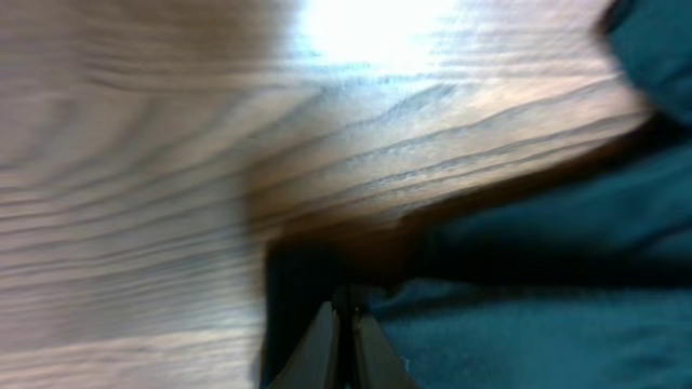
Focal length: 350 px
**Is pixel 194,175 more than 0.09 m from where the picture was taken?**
Yes

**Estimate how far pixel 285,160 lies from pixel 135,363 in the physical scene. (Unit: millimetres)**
Close to 145 mm.

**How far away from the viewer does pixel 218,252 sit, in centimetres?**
Depth: 16.7 cm.

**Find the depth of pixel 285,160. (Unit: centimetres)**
Close to 15.1 cm.

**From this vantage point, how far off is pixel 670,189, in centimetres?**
Close to 19.2 cm.

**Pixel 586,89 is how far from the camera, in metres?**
I'd say 0.159 m.

